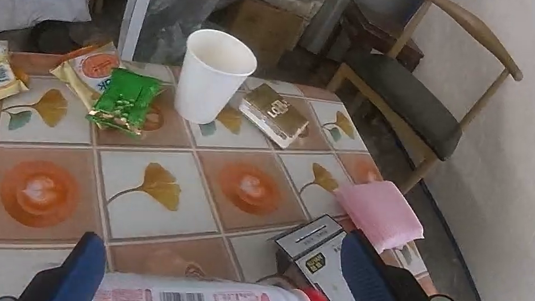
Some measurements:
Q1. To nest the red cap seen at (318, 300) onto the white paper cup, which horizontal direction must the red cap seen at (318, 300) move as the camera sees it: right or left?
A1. left

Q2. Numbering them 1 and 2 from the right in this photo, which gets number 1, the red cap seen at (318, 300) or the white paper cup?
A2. the red cap

